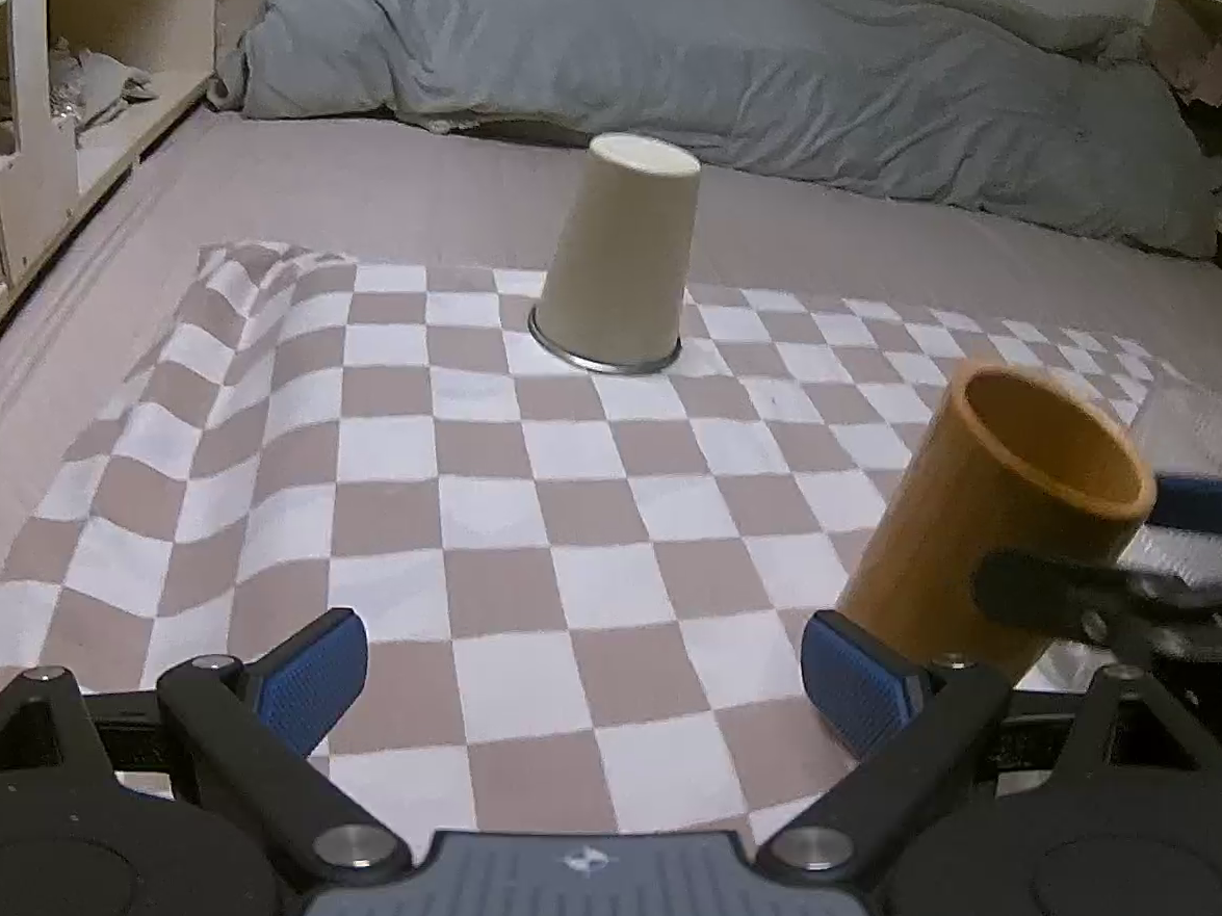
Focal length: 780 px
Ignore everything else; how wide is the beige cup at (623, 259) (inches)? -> 2.7 inches
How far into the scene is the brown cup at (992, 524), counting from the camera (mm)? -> 177 millimeters
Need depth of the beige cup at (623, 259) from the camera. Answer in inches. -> 14.6 inches
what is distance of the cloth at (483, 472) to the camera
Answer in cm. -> 31.0 centimeters
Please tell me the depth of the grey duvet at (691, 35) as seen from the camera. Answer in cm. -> 95.3 centimeters
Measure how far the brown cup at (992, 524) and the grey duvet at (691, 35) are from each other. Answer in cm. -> 96.4 centimeters
